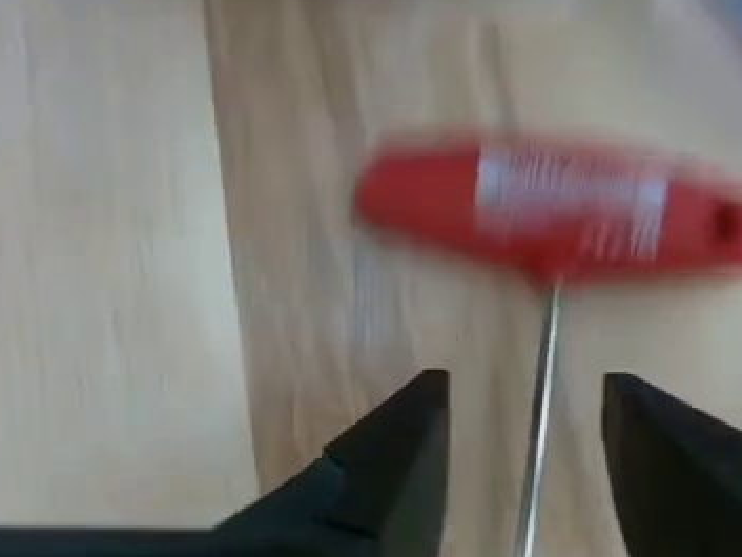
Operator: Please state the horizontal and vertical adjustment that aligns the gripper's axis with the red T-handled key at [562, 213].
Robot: It's 0.3 inches right and 1.1 inches up.
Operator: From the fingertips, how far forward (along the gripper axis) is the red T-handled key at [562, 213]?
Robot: Around 0.7 inches forward.
